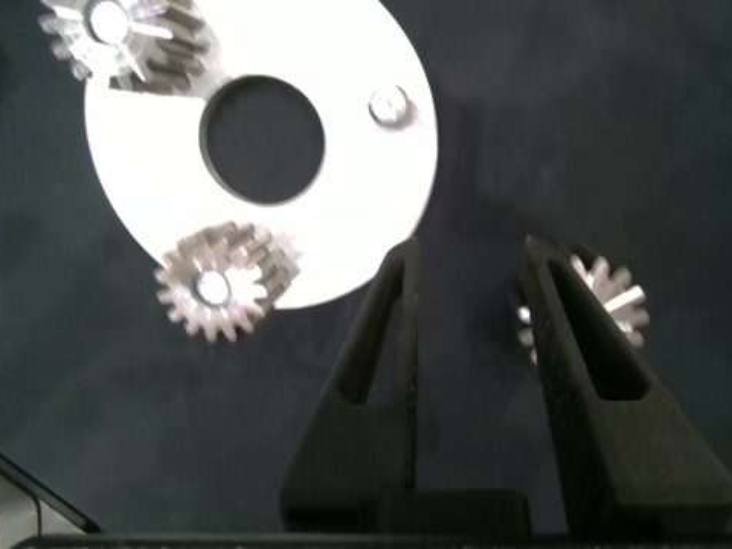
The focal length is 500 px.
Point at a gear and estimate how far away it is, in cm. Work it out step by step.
Position in the image: (229, 272)
Endpoints: (183, 320), (266, 231)
Span in the image = sqrt((266 - 183)**2 + (320 - 231)**2) = 122 px
Actual span ~ 4.7 cm
Distance from the camera = focal length * actual span / span in the image = 500 * 4.7 / 122 = 19.3 cm
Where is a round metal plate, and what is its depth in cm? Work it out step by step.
Position in the image: (324, 44)
Endpoints: (92, 154), (436, 154)
Span in the image = 436 - 92 = 344 px
Actual span ~ 13.8 cm
Distance from the camera = focal length * actual span / span in the image = 500 * 13.8 / 344 = 20.1 cm
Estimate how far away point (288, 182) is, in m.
0.205
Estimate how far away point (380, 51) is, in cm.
18.3
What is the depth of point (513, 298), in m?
0.214
